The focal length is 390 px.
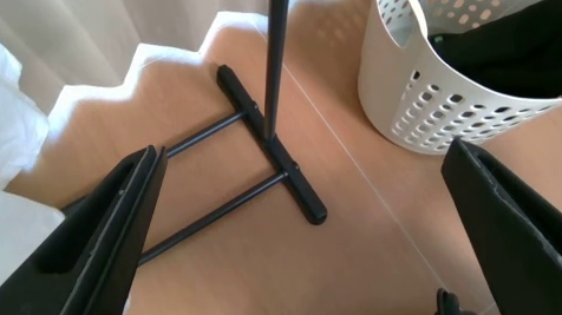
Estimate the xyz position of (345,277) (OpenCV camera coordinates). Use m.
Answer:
(0.129, 0.241, 0.757)

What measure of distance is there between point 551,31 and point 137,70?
81.7 cm

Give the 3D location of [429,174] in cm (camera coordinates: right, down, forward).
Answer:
(32.6, 3.7, 84.5)

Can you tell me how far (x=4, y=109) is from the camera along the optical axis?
16.35 inches

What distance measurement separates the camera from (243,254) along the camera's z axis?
765mm

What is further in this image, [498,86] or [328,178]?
[328,178]

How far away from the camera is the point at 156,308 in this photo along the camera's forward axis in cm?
71.9

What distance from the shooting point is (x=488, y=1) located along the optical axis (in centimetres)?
83.5

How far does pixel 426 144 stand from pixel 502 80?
0.174 metres

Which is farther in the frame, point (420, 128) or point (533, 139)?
point (533, 139)

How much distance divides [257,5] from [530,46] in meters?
0.569

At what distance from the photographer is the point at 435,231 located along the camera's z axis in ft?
2.622

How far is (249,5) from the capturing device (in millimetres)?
913

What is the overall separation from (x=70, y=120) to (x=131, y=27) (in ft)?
0.830

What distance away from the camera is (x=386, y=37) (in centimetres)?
60.4

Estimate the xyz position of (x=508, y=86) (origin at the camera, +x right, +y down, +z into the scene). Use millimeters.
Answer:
(395, -123, 671)

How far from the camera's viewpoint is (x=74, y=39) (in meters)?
0.671

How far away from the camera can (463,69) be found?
0.766 m

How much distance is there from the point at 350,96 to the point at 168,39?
0.430 meters

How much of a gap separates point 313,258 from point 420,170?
31.0 centimetres
